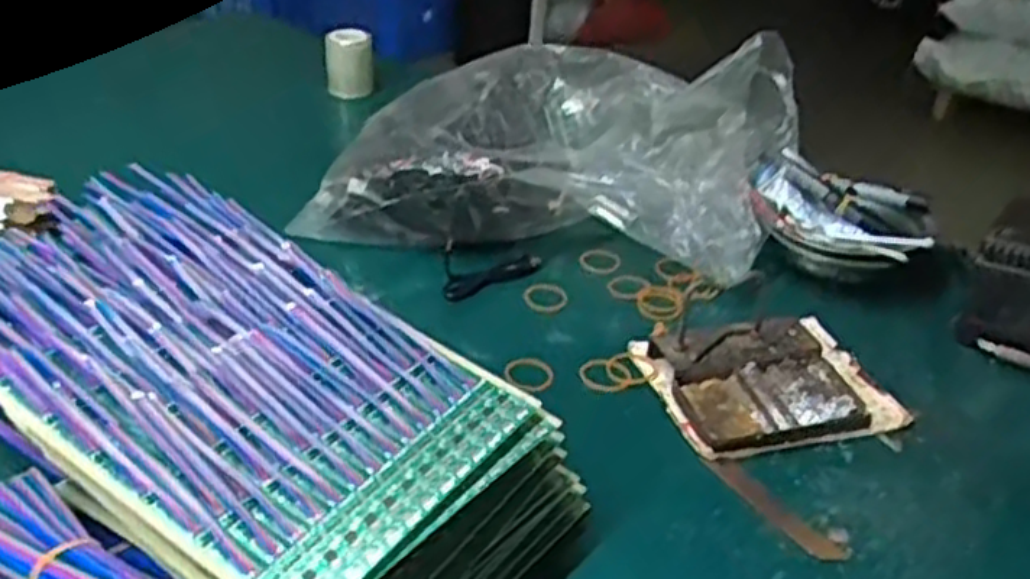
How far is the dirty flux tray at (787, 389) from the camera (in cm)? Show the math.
Edges: (627, 346), (913, 420)
Actual span ≈ 19.4 cm
Span in the image = √((913 − 627)² + (420 − 346)²) = 295 px
Focal length ≈ 950 px
Distance = focal length × actual span / span in the image = 950 × 19.4 / 295 = 62.5 cm
